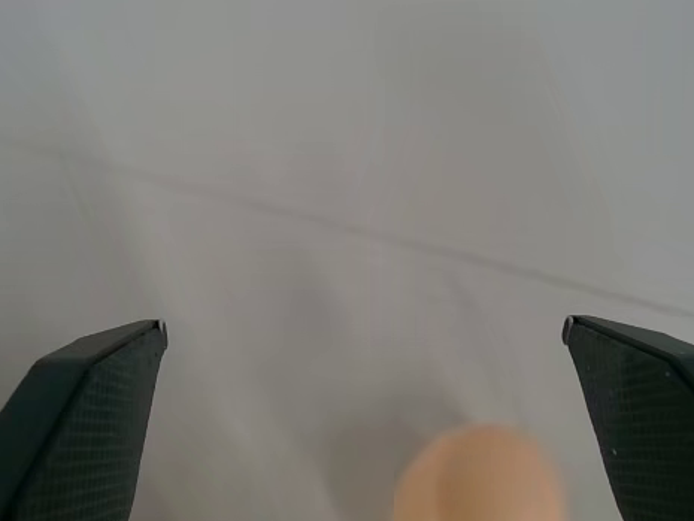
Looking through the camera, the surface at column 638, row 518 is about 78 millimeters away.
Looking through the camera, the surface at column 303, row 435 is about 176 millimeters away.
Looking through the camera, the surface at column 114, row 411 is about 77 millimeters away.
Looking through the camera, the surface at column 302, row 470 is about 169 millimeters away.
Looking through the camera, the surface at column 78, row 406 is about 67 millimeters away.
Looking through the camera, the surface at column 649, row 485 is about 75 millimeters away.
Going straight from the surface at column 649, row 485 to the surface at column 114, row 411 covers 71 millimeters.
